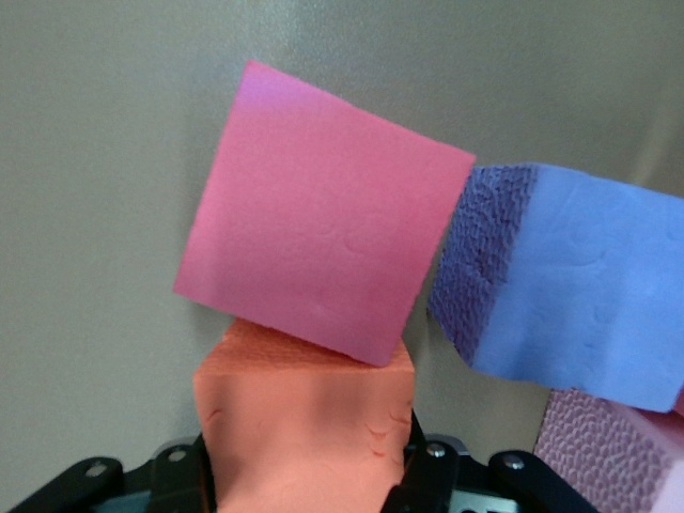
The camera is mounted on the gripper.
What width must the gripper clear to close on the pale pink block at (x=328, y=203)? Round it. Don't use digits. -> Five centimetres
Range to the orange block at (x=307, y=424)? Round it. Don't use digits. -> Eleven centimetres
